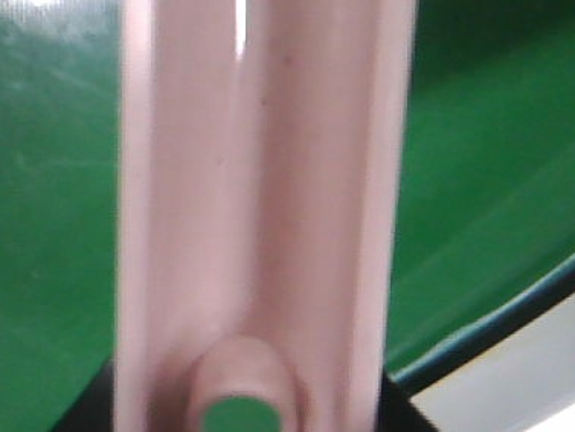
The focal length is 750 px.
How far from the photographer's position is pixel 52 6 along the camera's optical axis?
0.577 feet

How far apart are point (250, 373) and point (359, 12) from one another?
50 mm

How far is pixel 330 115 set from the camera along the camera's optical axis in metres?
0.10

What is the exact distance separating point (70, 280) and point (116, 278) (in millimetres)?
15

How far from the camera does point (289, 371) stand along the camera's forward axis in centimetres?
10.3

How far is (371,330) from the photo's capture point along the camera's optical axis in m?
0.10

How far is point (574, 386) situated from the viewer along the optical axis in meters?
0.20

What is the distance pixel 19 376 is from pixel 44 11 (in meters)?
0.13

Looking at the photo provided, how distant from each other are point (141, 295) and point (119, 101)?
0.366 feet

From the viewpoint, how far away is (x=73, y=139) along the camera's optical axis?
0.651ft

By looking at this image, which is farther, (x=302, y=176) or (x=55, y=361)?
(x=55, y=361)

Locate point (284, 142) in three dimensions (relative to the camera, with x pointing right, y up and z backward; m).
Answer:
(0.000, 0.009, -0.097)

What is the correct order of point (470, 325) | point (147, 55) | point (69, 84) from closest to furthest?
point (147, 55) < point (69, 84) < point (470, 325)

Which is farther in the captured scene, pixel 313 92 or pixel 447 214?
pixel 447 214

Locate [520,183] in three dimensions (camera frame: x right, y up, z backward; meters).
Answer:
(0.061, 0.008, -0.201)

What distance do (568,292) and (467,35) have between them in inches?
3.12

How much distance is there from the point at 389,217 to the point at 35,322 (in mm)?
174

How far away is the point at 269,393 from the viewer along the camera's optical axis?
0.10 meters

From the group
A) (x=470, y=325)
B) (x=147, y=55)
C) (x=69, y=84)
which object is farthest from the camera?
(x=470, y=325)

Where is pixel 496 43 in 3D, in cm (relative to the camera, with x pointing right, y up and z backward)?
(4.8, 4.0, -17.9)

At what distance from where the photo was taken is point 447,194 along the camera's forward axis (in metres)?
0.20

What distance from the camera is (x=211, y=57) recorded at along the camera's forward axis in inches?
3.68

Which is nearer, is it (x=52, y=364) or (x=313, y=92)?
(x=313, y=92)
